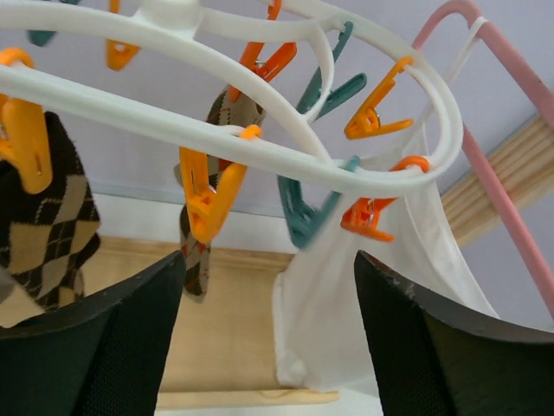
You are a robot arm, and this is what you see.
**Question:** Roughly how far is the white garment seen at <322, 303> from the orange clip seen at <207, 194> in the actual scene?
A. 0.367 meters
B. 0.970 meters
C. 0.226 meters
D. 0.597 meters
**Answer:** A

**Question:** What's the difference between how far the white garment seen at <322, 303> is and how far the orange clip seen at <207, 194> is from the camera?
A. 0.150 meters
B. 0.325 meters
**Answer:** B

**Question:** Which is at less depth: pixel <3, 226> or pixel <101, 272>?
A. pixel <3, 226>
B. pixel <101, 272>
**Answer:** A

